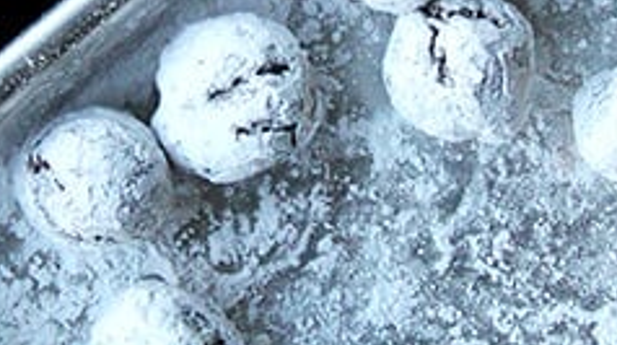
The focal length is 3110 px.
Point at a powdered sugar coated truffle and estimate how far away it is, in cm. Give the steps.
Location: (234, 97)
Edge pixels: (198, 172), (270, 19)
Apparent span = sqrt((270 - 198)^2 + (172 - 19)^2) = 169 px
Physical span ≈ 2.6 cm
Depth = focal length * physical span / apparent span = 3110 * 2.6 / 169 = 47.8 cm
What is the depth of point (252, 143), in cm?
47.8
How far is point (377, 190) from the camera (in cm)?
49.7
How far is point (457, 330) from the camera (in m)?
0.497
